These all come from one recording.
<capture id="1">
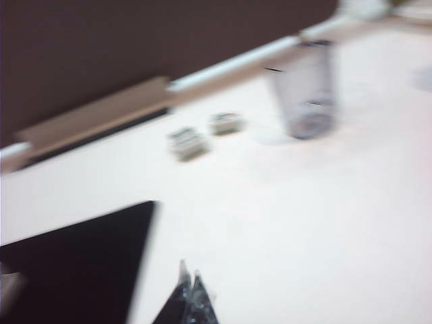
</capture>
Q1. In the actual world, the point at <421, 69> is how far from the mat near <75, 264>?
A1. 0.521 metres.

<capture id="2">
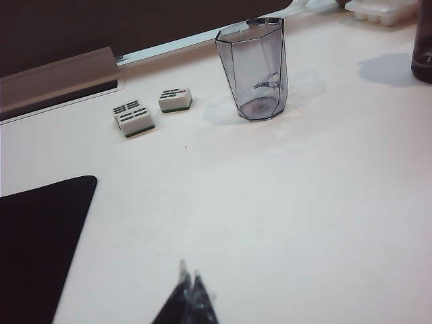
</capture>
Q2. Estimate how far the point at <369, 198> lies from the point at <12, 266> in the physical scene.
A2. 0.315 metres.

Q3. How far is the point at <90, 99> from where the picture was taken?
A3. 0.574 metres.

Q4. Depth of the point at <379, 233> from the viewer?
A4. 0.226 metres.

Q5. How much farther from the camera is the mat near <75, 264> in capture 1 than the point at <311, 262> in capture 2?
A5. 0.130 metres.

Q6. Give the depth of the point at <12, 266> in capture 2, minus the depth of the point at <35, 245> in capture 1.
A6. -0.135 metres.

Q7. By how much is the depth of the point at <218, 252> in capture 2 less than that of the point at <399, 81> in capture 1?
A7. 0.187 metres.

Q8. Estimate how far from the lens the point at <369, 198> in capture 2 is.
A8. 0.253 metres.

